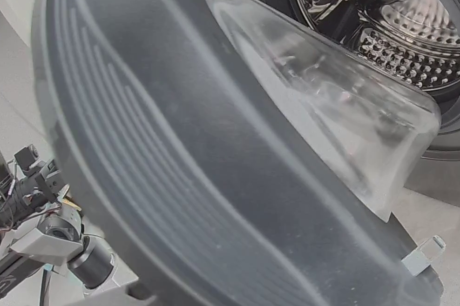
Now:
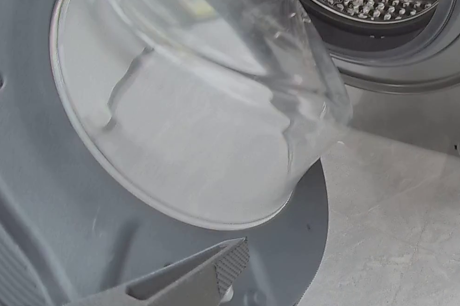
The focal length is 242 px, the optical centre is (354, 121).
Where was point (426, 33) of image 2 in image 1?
[450, 113]
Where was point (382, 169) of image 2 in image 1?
[399, 218]
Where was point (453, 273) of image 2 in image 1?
out of view
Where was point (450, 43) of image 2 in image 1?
out of view
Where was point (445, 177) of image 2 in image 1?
out of view
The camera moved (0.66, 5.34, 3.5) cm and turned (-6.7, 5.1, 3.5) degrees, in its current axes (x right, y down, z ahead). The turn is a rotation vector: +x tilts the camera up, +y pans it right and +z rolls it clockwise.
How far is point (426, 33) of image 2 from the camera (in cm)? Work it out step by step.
Match in image 1: (450, 113)
Lens distortion: too large to triangulate
Estimated depth ≈ 26.7 cm
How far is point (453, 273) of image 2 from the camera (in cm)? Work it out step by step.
Match in image 1: out of view, so can't triangulate
Estimated depth ≈ 42.5 cm
